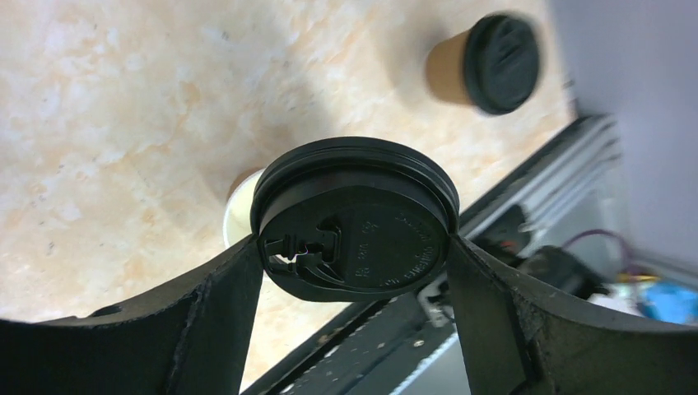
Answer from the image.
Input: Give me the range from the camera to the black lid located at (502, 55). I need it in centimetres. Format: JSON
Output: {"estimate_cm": 30.5}
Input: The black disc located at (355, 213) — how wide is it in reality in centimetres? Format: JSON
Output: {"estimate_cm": 8.1}
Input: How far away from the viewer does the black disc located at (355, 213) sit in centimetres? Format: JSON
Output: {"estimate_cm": 12.8}
